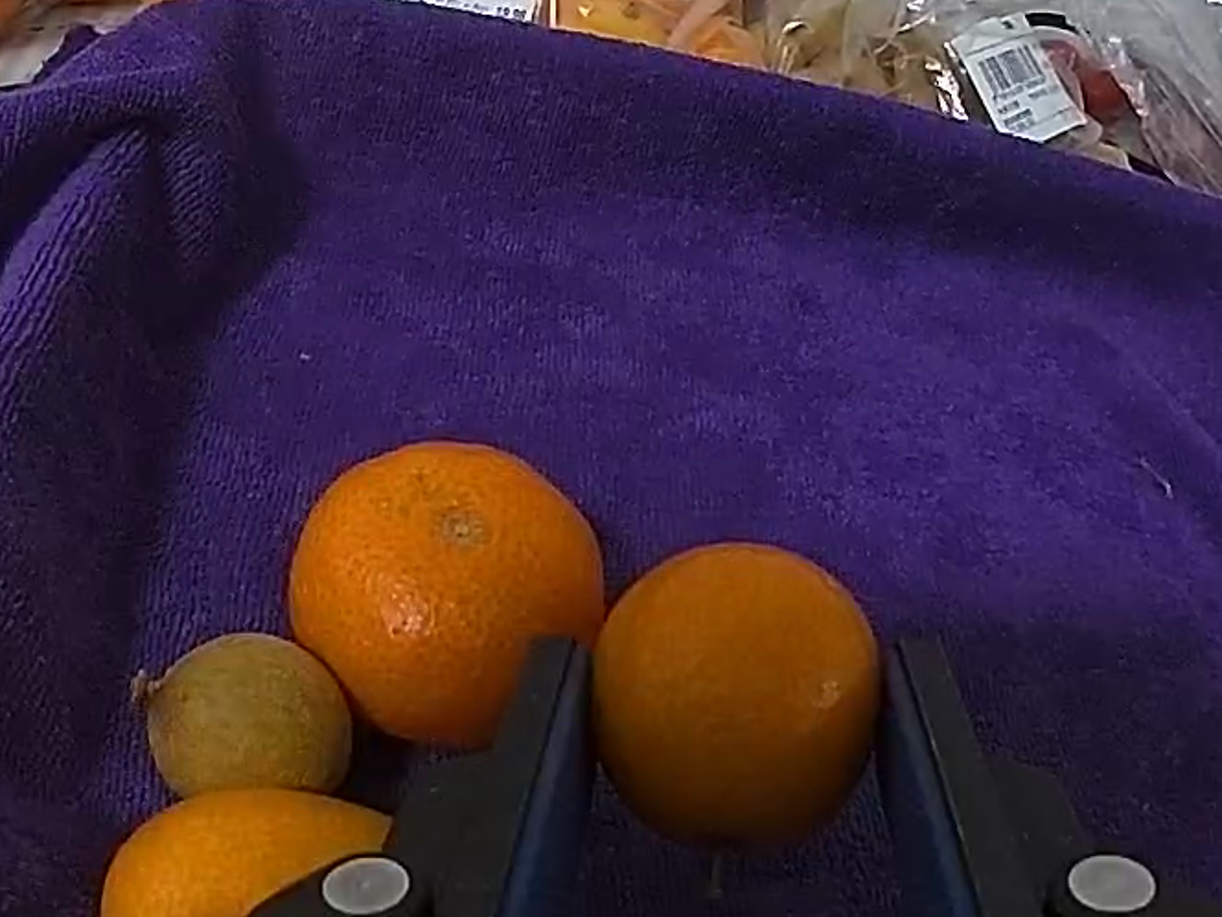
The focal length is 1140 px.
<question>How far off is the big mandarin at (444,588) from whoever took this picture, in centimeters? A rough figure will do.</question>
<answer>Roughly 13cm from the viewpoint.</answer>
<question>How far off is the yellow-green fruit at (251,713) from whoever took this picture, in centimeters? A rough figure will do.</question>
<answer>Roughly 12cm from the viewpoint.</answer>
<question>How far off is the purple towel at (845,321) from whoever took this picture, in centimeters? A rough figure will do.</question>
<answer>Roughly 24cm from the viewpoint.</answer>
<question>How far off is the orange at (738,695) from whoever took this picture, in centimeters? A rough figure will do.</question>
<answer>Roughly 11cm from the viewpoint.</answer>
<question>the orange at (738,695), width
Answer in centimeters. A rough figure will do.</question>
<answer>Around 3cm, I'd say.</answer>
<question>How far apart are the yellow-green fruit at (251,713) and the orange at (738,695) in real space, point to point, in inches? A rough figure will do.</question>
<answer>Close to 2in.</answer>
